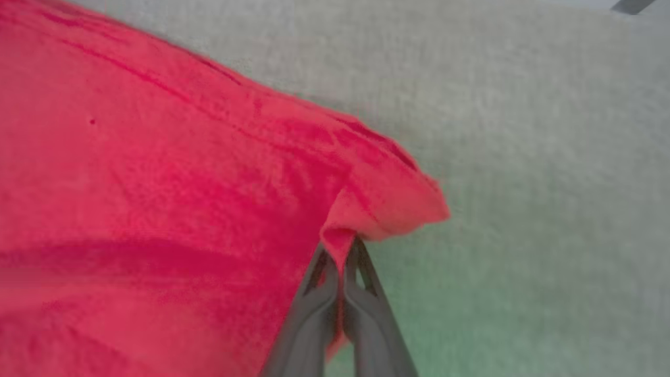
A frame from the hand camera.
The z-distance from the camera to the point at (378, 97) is 15 centimeters.
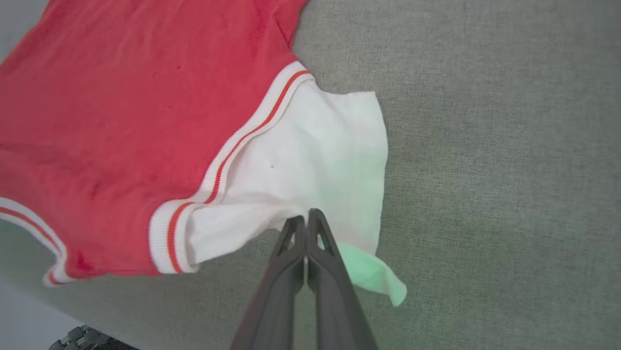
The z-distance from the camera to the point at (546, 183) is 14 centimeters.
